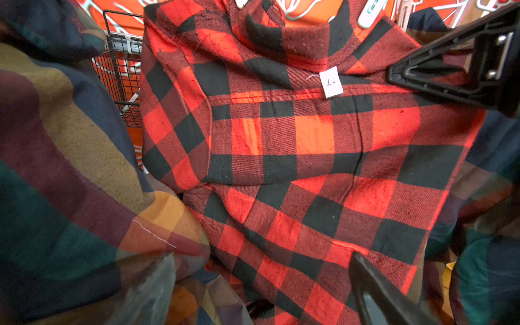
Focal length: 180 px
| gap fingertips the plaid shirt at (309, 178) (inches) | 6.2 |
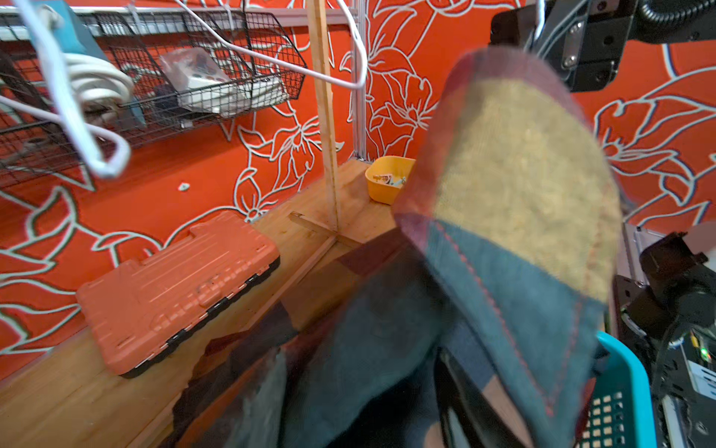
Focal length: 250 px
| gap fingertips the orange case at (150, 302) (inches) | 17.4 |
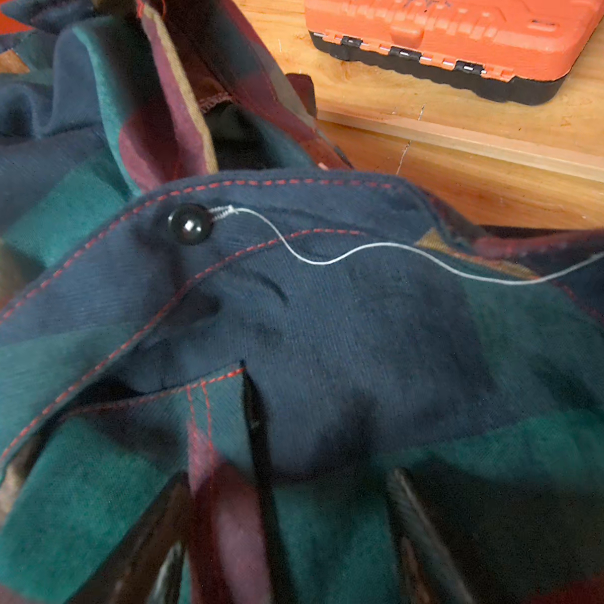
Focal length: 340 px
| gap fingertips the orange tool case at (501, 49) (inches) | 13.7 |
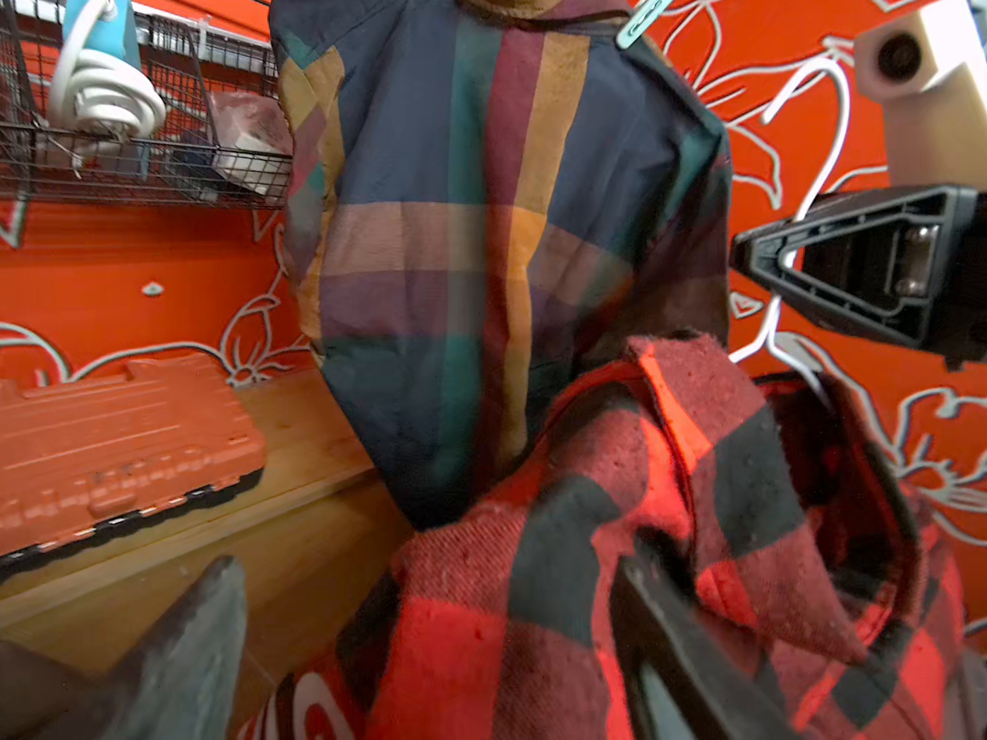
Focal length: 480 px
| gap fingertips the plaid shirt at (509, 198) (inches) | 11.8 |
